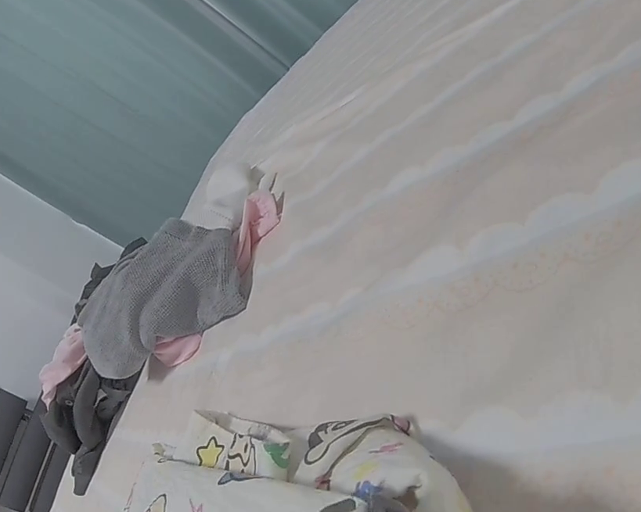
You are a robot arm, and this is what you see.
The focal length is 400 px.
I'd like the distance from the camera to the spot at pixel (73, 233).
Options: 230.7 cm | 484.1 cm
230.7 cm
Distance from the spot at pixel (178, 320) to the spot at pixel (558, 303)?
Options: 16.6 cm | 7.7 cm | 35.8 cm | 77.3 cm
35.8 cm
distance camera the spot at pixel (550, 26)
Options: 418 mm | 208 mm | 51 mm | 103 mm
208 mm
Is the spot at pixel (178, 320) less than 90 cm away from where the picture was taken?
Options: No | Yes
Yes
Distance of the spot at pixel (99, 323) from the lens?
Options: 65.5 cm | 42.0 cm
42.0 cm
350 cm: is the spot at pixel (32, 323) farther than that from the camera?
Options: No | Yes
No
